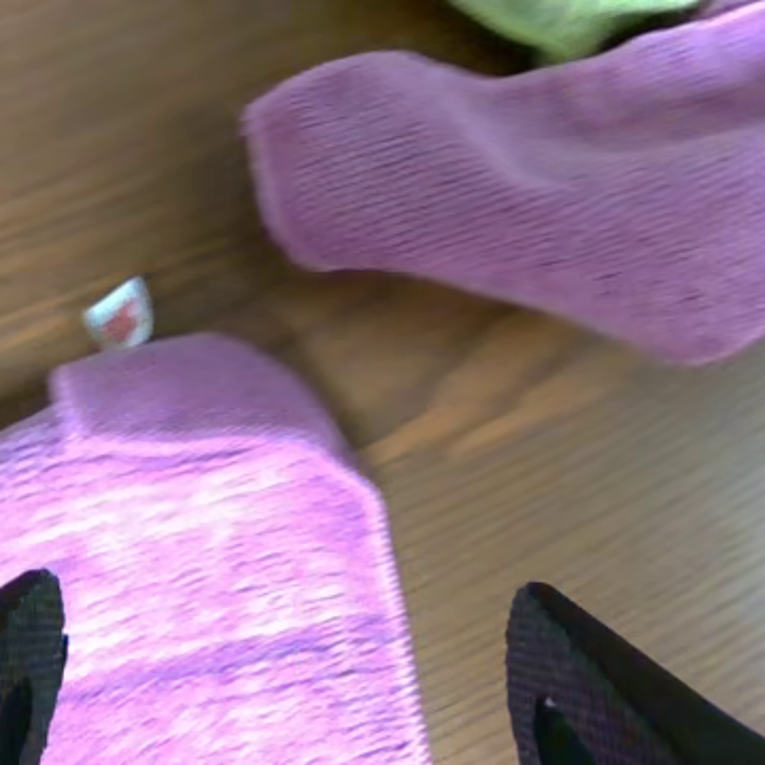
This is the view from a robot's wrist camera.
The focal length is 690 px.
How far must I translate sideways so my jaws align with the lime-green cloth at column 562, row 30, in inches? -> Right: 3.3 inches.
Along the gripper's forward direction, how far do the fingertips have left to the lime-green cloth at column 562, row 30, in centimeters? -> 16.6 centimeters.
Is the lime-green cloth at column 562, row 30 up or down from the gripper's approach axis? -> Up.
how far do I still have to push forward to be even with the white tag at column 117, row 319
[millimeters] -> 120 millimeters.
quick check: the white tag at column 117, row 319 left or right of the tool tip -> Left.
